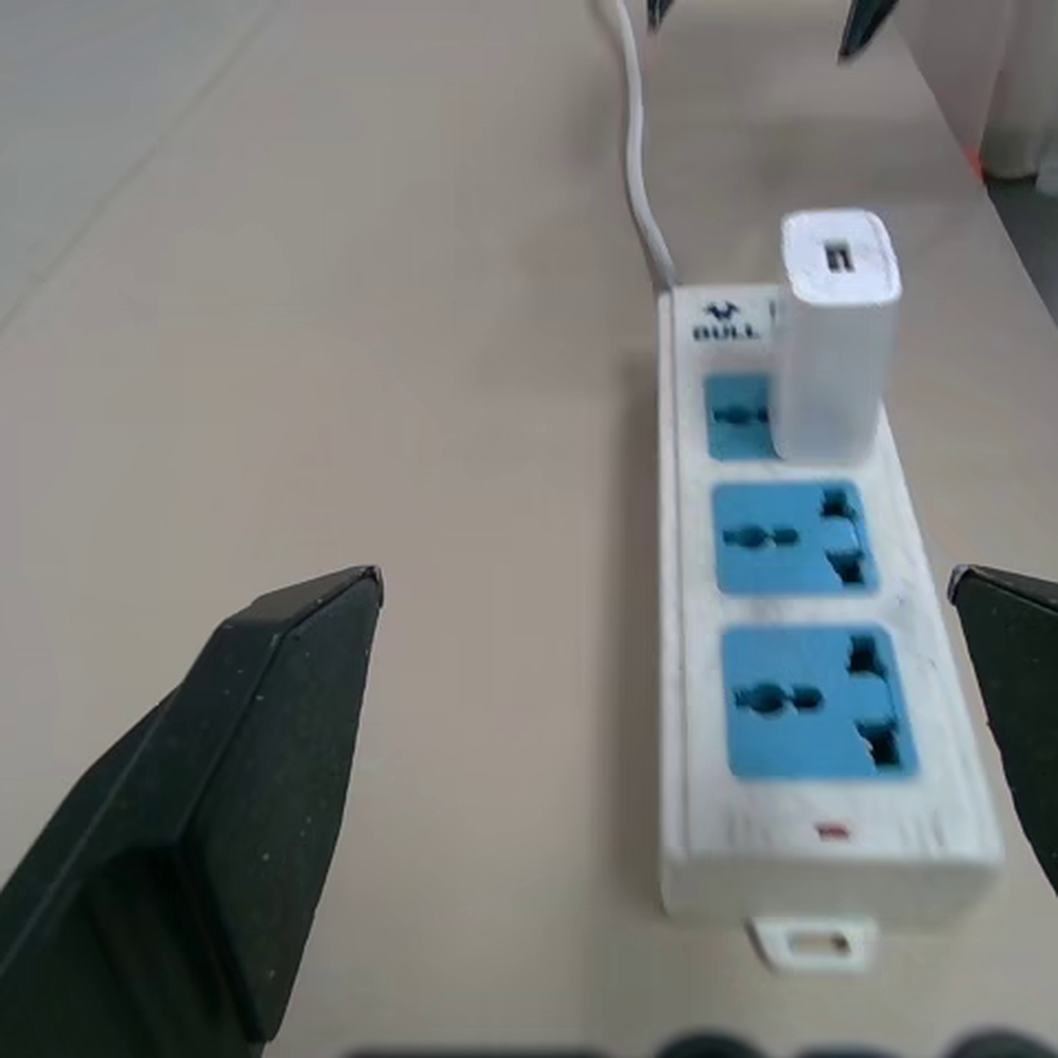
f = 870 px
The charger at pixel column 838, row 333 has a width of 2.5 centimetres.
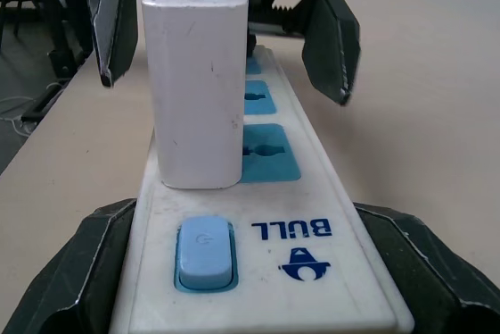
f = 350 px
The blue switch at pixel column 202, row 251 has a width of 1.1 centimetres.
